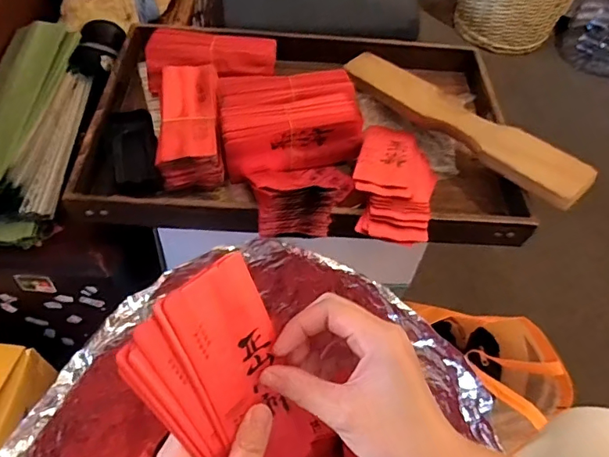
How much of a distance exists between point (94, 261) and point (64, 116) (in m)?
0.21

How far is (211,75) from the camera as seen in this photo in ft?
1.87

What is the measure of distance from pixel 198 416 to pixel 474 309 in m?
0.86

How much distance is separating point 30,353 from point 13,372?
0.089 feet

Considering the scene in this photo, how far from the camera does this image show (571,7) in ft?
5.32

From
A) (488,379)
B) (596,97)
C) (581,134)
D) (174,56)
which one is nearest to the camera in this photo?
(174,56)

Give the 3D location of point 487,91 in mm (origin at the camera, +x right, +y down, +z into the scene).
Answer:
(224, -167, 600)

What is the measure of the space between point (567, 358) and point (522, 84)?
0.89 metres

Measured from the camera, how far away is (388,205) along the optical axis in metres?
0.46

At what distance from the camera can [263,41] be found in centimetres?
60.1

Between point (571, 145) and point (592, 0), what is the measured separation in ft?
1.78

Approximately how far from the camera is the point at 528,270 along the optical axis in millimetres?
1094

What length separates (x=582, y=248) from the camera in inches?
45.46

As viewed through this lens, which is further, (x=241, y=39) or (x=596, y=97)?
(x=596, y=97)

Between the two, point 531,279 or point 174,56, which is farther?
point 531,279

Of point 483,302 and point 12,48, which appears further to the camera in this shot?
point 483,302

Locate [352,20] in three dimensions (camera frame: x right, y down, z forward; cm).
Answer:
(13.7, -58.7, 138.5)

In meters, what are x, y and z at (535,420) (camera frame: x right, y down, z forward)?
(0.342, 0.284, 0.723)

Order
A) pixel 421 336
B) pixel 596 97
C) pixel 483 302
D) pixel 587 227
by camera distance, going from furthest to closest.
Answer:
pixel 596 97 > pixel 587 227 > pixel 483 302 > pixel 421 336

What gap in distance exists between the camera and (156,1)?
2.594 ft

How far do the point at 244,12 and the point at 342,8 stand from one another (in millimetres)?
295

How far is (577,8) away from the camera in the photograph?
1625 mm

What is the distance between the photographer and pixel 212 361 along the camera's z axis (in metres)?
0.27
